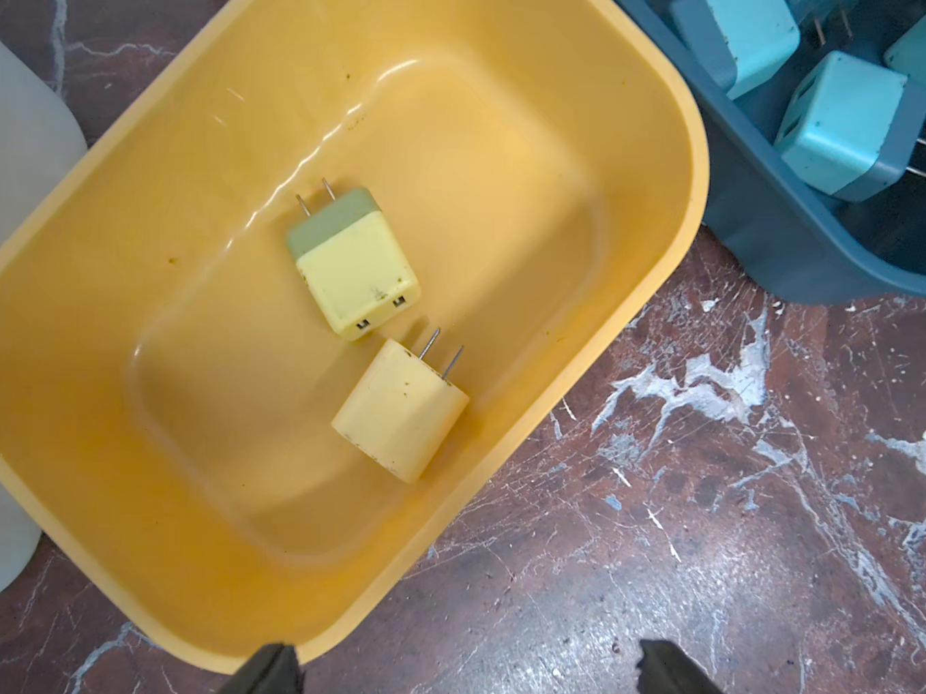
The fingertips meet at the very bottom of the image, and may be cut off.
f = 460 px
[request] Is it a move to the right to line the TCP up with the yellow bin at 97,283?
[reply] nope
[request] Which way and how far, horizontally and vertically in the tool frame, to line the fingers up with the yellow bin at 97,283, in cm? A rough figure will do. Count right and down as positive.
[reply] (-14, -5)
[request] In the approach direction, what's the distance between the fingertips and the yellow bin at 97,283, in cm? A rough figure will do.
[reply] 12
